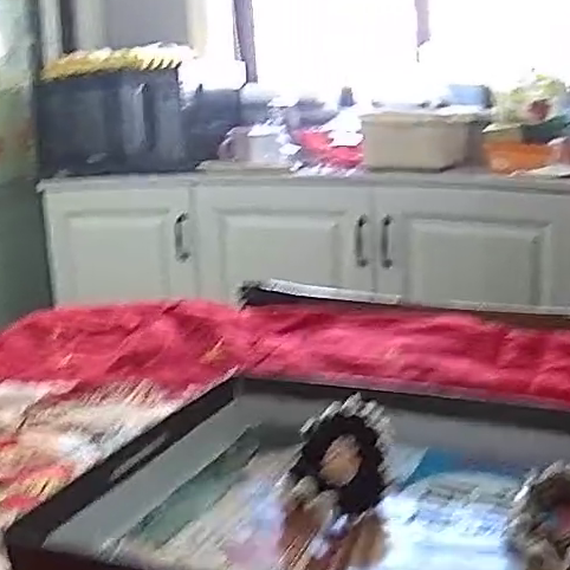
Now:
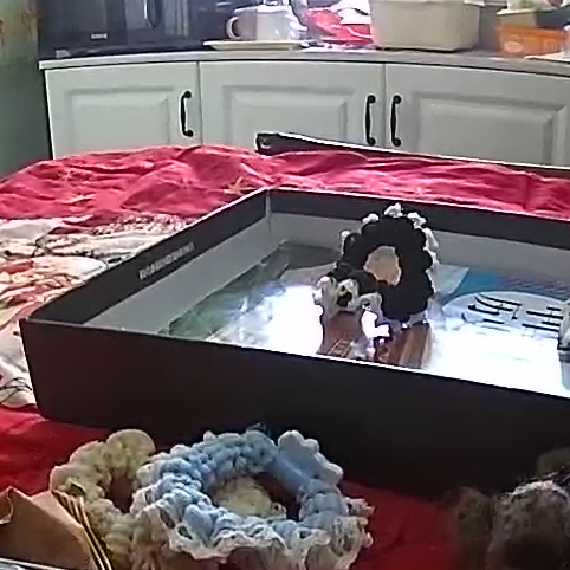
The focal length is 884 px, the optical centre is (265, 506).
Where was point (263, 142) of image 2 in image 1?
[245, 295]
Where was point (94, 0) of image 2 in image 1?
[91, 122]
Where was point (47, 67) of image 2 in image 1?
[46, 189]
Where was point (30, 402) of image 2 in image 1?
out of view
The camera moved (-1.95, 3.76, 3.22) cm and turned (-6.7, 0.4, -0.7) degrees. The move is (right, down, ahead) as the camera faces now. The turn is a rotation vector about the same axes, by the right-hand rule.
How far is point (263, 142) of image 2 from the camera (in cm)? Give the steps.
Match in image 1: (245, 295)
Lens distortion: too large to triangulate
Depth ≈ 80.2 cm
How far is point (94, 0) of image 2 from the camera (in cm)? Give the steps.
Match in image 1: (91, 122)
Lens distortion: too large to triangulate
Depth ≈ 189.7 cm
